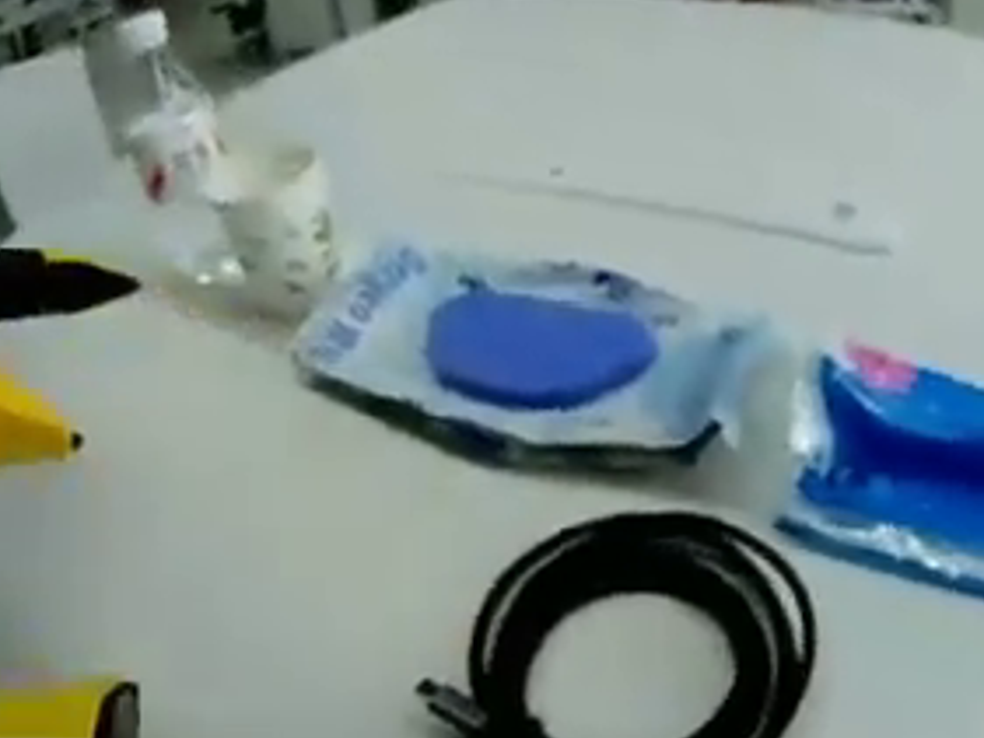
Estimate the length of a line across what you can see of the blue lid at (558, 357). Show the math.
Physical size ≈ 10.3 cm
Edge pixels: (430, 338), (645, 370)
Size in pixels = √((645 - 430)² + (370 - 338)²) = 217 px
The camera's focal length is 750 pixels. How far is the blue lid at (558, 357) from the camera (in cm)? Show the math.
Distance from the camera = focal length × physical size / size in pixels = 750 × 10.3 / 217 = 35.6 cm
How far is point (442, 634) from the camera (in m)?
0.241
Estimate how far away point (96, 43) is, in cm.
429.5
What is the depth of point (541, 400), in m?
0.311
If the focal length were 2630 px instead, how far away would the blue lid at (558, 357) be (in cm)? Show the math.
Distance from the camera = focal length × physical size / size in pixels = 2630 × 10.3 / 217 = 124.8 cm
